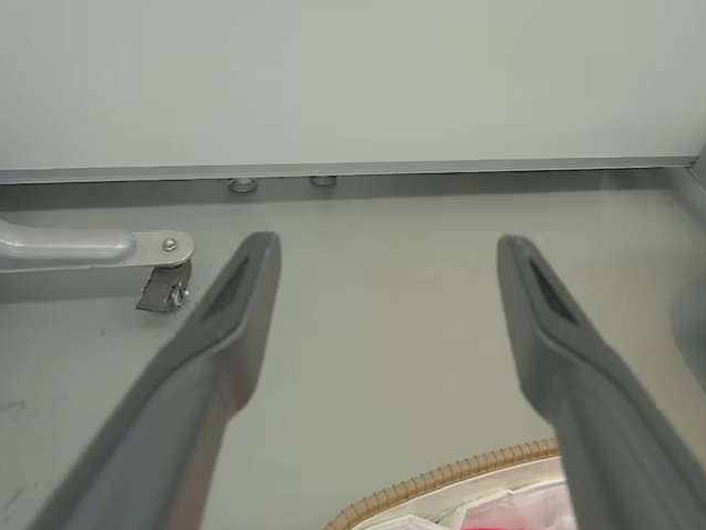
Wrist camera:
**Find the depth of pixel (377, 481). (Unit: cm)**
~49.7 centimetres

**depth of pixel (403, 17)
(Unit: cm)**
~52.6 centimetres

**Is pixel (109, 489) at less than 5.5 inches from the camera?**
Yes

